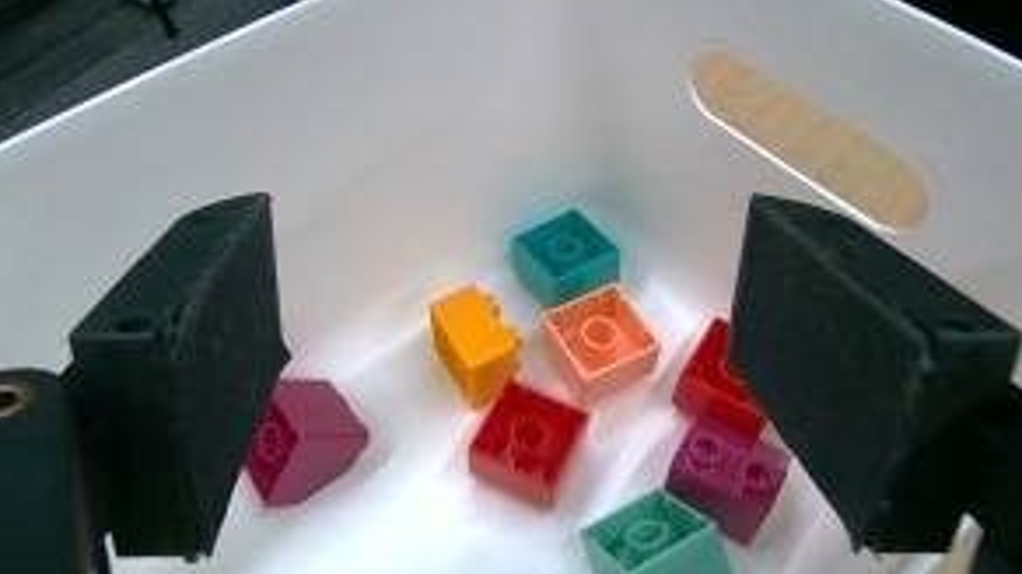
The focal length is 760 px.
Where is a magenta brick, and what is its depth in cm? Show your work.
Position in the image: (309, 442)
Edges: (251, 473), (345, 401)
Apparent size = sqrt((345 - 251)**2 + (473 - 401)**2) = 118 px
True size ~ 4.1 cm
Depth = focal length * true size / apparent size = 760 * 4.1 / 118 = 26.4 cm
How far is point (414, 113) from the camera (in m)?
0.25
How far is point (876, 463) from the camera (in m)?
0.08
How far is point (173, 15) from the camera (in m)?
1.65
